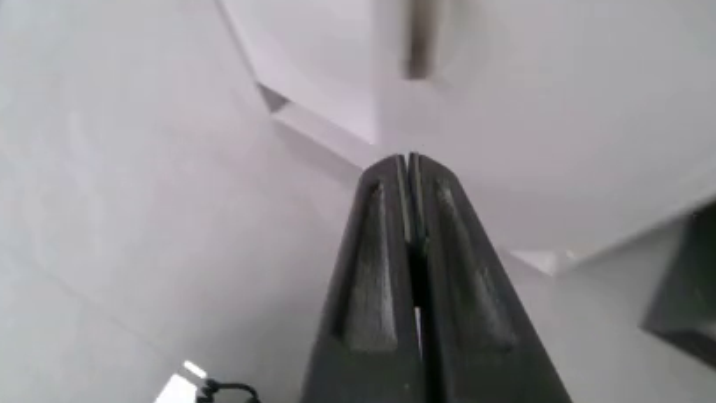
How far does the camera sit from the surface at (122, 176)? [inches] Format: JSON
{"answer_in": 39.6}
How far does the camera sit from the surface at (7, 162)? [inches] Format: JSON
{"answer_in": 41.3}
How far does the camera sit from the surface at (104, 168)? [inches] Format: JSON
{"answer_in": 40.0}
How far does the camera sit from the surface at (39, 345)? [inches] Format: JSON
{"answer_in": 38.3}
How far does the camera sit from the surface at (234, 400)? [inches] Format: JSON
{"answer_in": 34.1}
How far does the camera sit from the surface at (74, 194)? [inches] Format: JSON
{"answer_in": 40.0}
